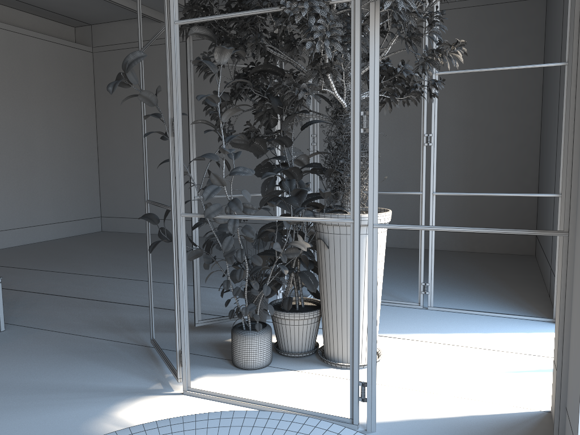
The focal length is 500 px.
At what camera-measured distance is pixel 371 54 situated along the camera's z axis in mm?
2485

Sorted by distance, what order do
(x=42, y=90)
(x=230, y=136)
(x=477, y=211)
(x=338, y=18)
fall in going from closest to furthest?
(x=338, y=18)
(x=230, y=136)
(x=477, y=211)
(x=42, y=90)

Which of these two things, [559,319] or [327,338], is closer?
[559,319]

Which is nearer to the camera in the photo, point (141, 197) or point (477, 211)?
point (477, 211)

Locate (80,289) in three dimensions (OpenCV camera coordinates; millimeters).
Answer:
(-2444, 835, 5850)

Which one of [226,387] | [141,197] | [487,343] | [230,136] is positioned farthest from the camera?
[141,197]

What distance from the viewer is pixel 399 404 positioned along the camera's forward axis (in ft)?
9.83

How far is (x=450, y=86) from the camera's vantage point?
785cm

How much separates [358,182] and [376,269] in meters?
0.46

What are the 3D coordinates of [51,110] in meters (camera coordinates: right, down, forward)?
(-4.55, -2.05, 9.58)

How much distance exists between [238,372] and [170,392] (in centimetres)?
50

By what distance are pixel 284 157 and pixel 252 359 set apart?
4.98 ft

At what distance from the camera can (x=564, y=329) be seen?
2.28 m

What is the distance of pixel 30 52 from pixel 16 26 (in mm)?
466

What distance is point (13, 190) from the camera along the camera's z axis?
29.2ft

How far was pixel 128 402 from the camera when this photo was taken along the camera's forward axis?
3057 millimetres

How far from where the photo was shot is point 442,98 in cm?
792

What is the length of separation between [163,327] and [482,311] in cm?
300

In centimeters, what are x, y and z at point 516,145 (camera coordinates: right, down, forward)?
(342, -109, 758)

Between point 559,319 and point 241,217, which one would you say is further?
point 241,217

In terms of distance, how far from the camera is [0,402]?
3.07 meters

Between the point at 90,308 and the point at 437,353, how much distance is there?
3.36 m

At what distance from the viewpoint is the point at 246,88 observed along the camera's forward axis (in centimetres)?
380
